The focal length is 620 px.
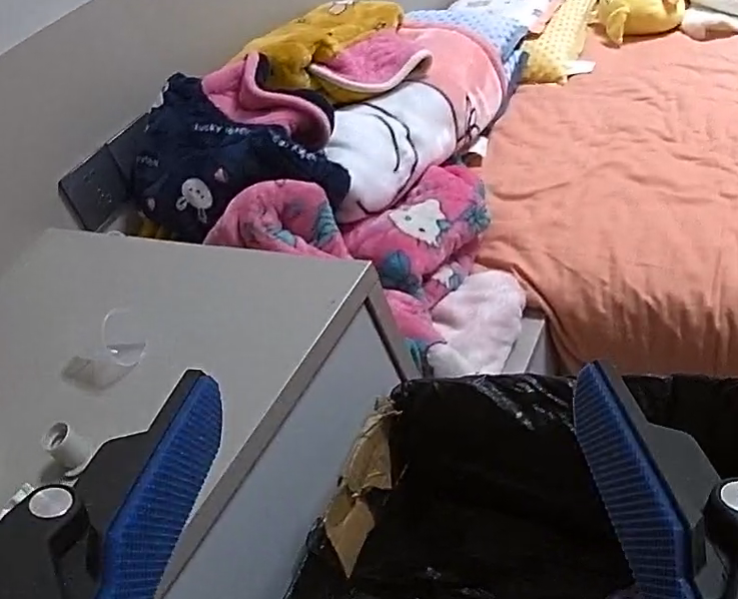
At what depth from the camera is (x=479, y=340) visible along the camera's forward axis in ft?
2.33

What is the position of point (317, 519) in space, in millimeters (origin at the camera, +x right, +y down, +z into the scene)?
(-36, 153, 407)

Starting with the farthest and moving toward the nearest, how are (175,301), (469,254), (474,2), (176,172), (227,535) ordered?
(474,2) → (469,254) → (176,172) → (175,301) → (227,535)

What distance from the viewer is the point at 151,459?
92 millimetres

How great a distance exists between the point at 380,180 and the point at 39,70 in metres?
0.46

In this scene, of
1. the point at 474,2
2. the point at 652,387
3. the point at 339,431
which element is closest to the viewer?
the point at 652,387

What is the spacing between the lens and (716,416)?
348 mm

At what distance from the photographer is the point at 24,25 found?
0.61 metres

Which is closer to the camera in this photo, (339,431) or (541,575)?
(339,431)

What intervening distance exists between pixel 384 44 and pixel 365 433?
2.111 feet

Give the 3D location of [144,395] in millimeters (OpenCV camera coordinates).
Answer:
(-153, 68, 399)

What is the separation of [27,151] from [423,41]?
1.991 ft

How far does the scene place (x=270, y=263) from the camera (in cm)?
46.5

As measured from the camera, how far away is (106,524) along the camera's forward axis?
3.09 inches

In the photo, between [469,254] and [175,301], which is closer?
[175,301]

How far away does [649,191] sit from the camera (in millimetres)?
807

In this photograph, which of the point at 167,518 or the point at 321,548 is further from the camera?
the point at 321,548

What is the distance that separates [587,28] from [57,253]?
1223 mm

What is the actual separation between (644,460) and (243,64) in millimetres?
724

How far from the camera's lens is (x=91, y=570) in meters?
0.07

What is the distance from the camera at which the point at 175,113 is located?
714mm

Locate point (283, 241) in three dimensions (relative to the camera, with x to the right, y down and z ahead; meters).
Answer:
(-0.082, -0.054, 0.585)

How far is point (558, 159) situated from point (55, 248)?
2.444 feet
